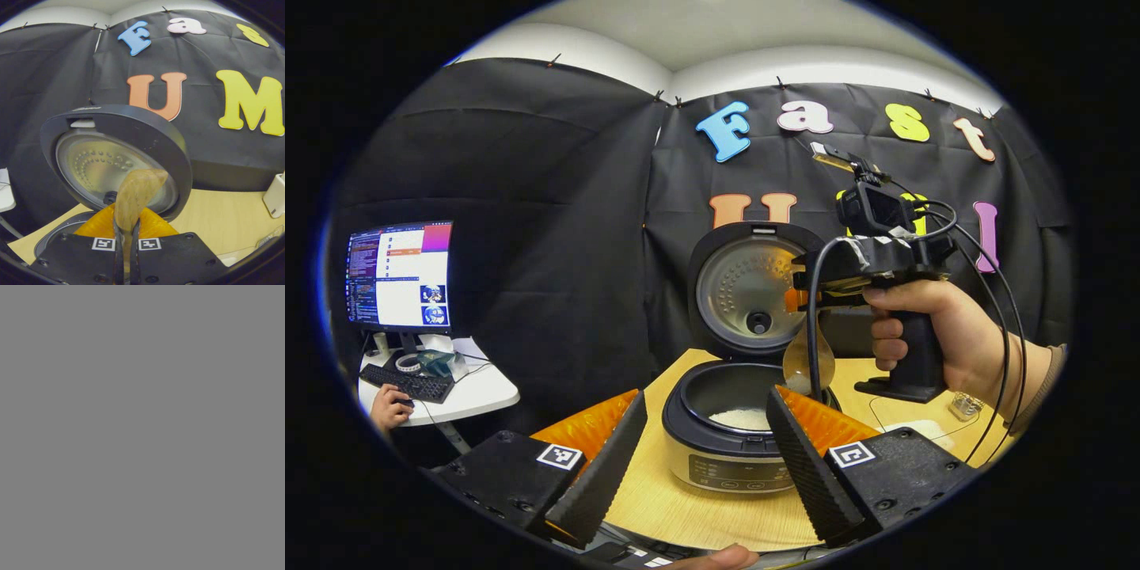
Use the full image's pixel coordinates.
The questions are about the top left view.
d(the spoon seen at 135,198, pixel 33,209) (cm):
114
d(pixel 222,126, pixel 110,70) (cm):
77
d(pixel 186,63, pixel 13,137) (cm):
118
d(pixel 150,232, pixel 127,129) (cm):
9
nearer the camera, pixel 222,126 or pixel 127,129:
pixel 127,129
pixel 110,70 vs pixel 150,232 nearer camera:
pixel 150,232
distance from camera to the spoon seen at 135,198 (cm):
9
